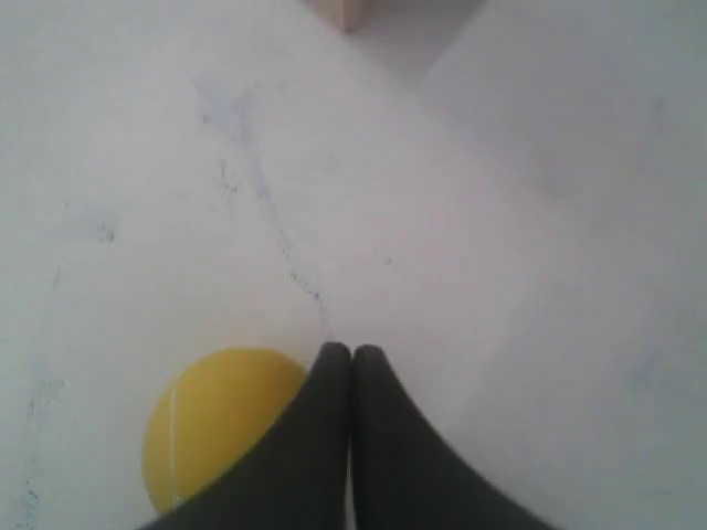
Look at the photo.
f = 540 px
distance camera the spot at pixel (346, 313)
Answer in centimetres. 20.7 cm
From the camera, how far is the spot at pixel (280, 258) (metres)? 0.209 m
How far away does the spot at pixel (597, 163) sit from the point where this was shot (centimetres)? 21.2 cm
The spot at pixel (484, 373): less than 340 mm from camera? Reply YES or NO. YES
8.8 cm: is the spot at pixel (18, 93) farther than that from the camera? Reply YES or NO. YES
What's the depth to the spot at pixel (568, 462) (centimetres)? 20.3 cm
